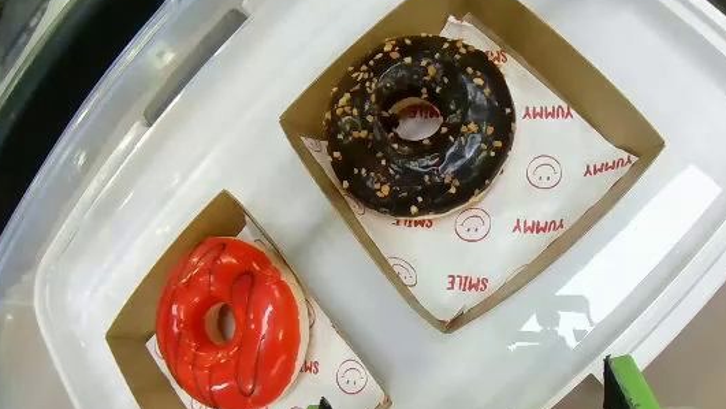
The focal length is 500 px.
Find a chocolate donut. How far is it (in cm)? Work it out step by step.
Location: (428, 175)
Endpoints: (326, 136), (513, 115)
Apparent size = sqrt((513 - 326)**2 + (136 - 115)**2) = 188 px
Physical size ~ 9.0 cm
Distance = focal length * physical size / apparent size = 500 * 9.0 / 188 = 23.9 cm
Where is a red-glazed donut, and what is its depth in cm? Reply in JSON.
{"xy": [241, 374], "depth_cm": 22.9}
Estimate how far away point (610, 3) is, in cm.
23.2
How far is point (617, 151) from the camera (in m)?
0.224
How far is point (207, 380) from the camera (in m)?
0.232
